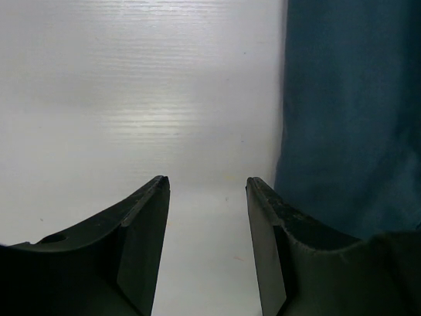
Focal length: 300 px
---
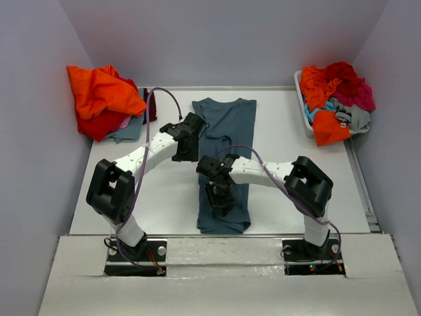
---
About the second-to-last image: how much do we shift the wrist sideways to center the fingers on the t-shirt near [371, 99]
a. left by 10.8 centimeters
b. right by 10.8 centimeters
b
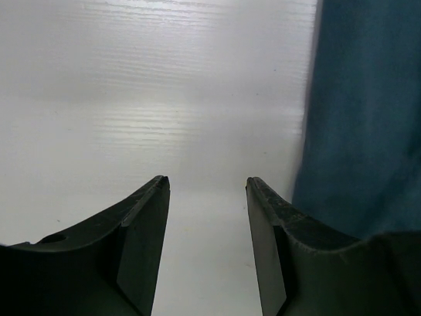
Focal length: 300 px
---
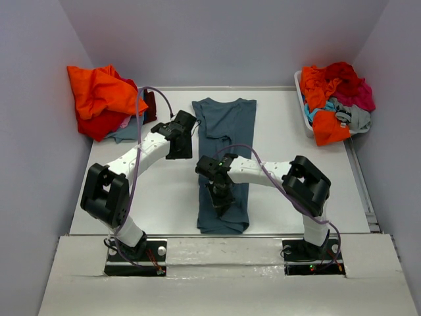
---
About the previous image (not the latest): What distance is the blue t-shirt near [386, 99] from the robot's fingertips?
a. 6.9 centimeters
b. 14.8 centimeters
b
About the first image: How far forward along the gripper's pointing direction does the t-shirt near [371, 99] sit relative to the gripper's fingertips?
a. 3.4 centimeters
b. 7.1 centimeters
b
